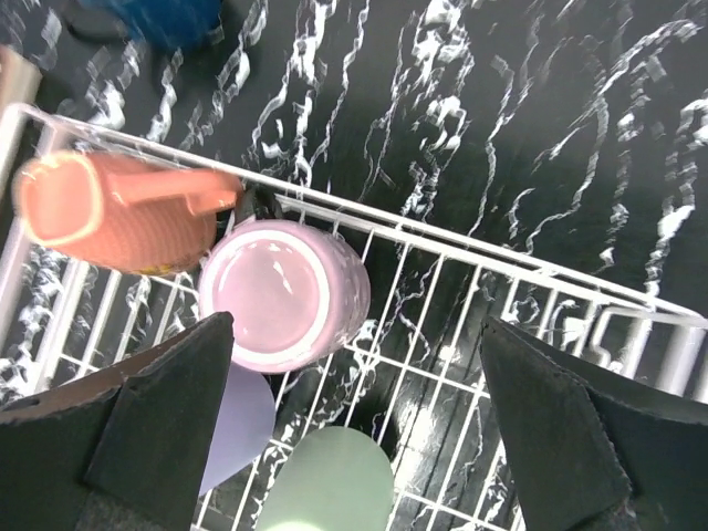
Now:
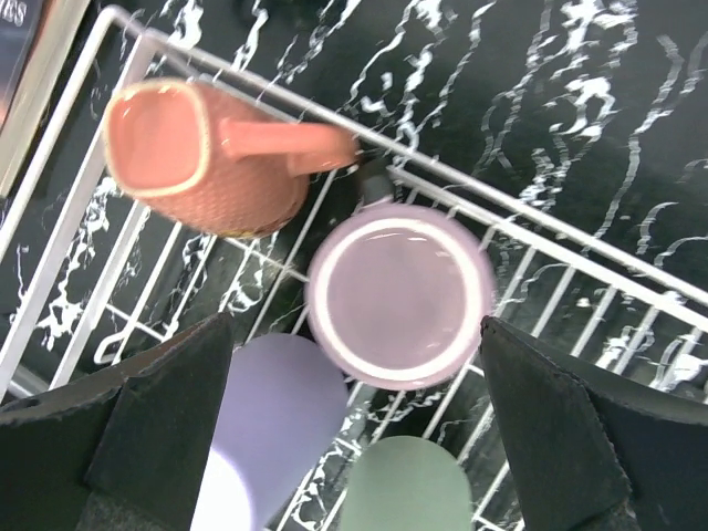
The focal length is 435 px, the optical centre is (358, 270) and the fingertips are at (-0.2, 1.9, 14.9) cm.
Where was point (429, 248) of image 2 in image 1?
[284, 253]
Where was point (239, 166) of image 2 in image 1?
[132, 210]
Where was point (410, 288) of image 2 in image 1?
[275, 287]
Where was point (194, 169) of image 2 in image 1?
[89, 217]
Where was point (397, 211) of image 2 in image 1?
[257, 226]
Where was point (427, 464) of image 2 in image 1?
[347, 450]
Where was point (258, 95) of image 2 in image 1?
[170, 156]
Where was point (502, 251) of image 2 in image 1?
[398, 255]
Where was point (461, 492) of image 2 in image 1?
[381, 473]
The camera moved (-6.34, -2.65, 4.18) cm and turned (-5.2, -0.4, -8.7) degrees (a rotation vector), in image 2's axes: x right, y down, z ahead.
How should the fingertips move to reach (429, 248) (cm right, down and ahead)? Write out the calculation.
In image 1: (284, 253)
Lens distortion: small
With the camera's turn undone = (284, 253) rotated by (5.2, 0.4, 8.7) degrees = (293, 203)
Parallax in x = 293 - 429 = -136 px
Pixels from centre = 293 - 358 = -65 px
Depth = (focal length * move right - pixels from centre * move ahead) / parallax = (435 * (-6.34) - (-65) * 4.18) / (-136) = (-2757.9 - (-271.7)) / (-136) = -2486.2 / (-136) = 18.3 cm
Right of the camera = (x - centre x) * depth / focal length = (429 - 358) * 18.3 / 435 = 3.0 cm
Down from the camera = (y - centre y) * depth / focal length = (248 - 270) * 18.3 / 435 = -0.9 cm
From the fingertips = (right, down, depth) - fingertips = (3.0, -0.9, 18.3) - (-0.2, 1.9, 14.9) = (3.2, -2.8, 3.4) cm
Between the fingers? no
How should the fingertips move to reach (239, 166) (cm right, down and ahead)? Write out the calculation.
In image 1: (132, 210)
Lens distortion: small
With the camera's turn undone = (132, 210) rotated by (5.2, 0.4, 8.7) degrees = (146, 135)
Parallax in x = 146 - 239 = -93 px
Pixels from centre = 146 - 358 = -212 px
Depth = (focal length * move right - pixels from centre * move ahead) / parallax = (435 * (-6.34) - (-212) * 4.18) / (-93) = (-2757.9 - (-886.16)) / (-93) = -1871.74 / (-93) = 20.1 cm
Right of the camera = (x - centre x) * depth / focal length = (239 - 358) * 20.1 / 435 = -5.5 cm
Down from the camera = (y - centre y) * depth / focal length = (166 - 270) * 20.1 / 435 = -4.8 cm
From the fingertips = (right, down, depth) - fingertips = (-5.5, -4.8, 20.1) - (-0.2, 1.9, 14.9) = (-5.3, -6.7, 5.2) cm
Between the fingers? no
